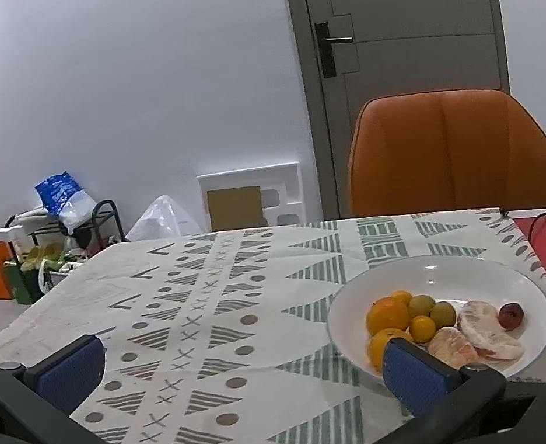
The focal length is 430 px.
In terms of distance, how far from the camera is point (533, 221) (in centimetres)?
57.0

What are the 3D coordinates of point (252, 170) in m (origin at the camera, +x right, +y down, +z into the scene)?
(-0.090, -0.229, 1.921)

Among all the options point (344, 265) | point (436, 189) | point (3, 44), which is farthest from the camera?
point (3, 44)

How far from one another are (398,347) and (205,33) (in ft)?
6.178

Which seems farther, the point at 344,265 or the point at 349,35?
the point at 349,35

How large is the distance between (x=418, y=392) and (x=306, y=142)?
5.961 feet

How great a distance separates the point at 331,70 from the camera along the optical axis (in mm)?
1744

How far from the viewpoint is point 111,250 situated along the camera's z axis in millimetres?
746

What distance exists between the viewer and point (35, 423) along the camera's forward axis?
2.39 inches

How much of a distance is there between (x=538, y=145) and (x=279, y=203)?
4.209ft

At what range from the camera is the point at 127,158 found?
2.028 meters

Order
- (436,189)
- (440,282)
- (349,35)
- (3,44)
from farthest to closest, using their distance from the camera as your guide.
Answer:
(3,44)
(349,35)
(436,189)
(440,282)

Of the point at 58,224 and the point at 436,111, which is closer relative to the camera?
the point at 436,111

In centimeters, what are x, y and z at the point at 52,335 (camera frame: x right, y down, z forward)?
(-27.5, 14.1, 48.5)

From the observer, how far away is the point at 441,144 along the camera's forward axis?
0.888 metres

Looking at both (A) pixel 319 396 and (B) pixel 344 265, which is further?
(B) pixel 344 265

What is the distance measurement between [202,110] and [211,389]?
5.492ft

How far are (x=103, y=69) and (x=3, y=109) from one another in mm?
696

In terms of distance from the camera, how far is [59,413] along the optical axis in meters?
0.065

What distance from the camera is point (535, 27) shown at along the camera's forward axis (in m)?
1.247

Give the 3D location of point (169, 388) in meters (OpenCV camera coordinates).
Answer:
(-0.096, 0.156, 0.381)

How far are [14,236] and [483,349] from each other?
228.1 centimetres

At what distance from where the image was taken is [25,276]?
83.10 inches
